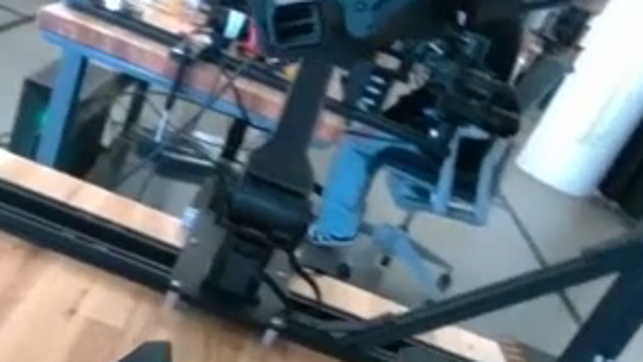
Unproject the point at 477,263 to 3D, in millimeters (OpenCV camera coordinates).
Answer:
(784, 434, 3699)

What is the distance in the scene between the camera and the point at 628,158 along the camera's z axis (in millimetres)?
6025

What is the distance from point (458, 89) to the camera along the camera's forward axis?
5.777 feet

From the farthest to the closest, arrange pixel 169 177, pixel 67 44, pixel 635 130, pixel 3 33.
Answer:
pixel 635 130, pixel 3 33, pixel 169 177, pixel 67 44

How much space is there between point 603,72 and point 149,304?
5.478 meters

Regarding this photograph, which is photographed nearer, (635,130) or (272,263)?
(272,263)

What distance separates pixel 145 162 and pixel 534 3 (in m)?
2.506

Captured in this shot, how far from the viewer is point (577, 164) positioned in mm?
5839

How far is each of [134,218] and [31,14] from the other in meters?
4.598

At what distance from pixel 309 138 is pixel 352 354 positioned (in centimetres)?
22.9

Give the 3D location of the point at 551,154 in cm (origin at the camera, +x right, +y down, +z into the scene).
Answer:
(176.9, -18.9, 585.2)

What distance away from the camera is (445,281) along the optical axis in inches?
130.24

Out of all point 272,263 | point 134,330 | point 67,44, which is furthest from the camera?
point 67,44

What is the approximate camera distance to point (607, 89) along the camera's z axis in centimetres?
562.5

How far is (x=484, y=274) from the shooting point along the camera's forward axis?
3597mm

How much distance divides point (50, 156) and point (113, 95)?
820 mm

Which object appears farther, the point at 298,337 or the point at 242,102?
the point at 242,102

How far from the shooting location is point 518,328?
3364 mm

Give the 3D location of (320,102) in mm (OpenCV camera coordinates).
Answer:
(-4, -78, 728)

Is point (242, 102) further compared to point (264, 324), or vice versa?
point (242, 102)

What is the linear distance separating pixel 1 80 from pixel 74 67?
2127 millimetres

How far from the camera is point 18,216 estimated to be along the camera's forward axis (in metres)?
0.692

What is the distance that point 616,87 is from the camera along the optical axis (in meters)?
5.614
